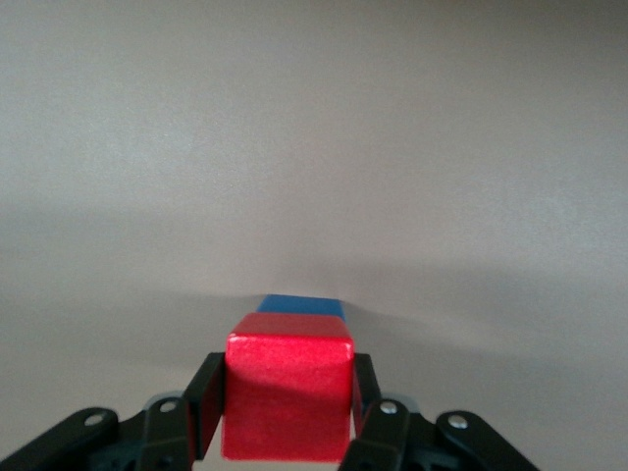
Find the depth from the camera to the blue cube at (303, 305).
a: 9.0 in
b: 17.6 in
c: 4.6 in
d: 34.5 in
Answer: a
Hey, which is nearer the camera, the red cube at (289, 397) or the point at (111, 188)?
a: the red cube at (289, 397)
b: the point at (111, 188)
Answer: a
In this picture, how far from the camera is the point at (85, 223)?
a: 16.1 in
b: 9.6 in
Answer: b
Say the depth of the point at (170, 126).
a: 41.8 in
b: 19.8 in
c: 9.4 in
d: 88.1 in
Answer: c
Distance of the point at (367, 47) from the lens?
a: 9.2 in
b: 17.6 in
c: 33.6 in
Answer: a
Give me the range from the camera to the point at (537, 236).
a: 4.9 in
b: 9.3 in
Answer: b
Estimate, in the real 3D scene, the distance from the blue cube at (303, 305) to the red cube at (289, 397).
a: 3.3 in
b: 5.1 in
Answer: a
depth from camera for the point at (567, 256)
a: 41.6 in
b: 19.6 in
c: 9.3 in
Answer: c
